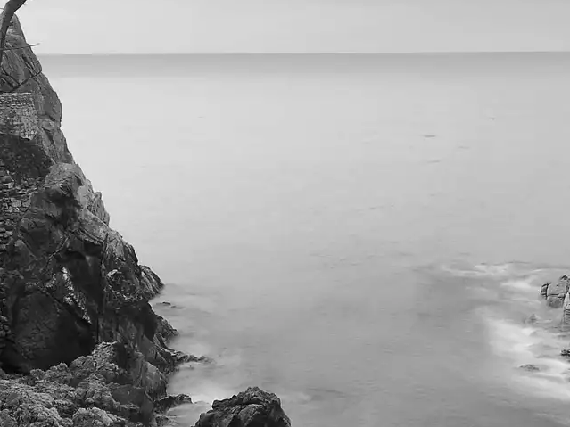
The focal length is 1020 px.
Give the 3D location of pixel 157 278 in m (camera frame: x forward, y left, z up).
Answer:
(42.49, 5.35, -2.71)

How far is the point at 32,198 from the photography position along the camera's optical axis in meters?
26.2

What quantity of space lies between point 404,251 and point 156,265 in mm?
11991

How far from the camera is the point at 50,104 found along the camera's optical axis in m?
36.5

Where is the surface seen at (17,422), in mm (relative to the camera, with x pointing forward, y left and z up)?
(19696, 5196, -4039)

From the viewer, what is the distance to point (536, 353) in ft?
110

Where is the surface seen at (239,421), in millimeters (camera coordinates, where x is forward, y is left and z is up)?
(21748, 983, -4419)

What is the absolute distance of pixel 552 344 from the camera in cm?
3439

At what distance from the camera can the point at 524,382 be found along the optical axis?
30.9m

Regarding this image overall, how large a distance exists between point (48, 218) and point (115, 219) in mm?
30861

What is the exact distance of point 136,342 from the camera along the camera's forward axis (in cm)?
2962

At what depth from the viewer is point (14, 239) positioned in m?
25.4

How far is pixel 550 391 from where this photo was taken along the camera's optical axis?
1184 inches

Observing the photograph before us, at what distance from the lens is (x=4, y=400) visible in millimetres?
19965
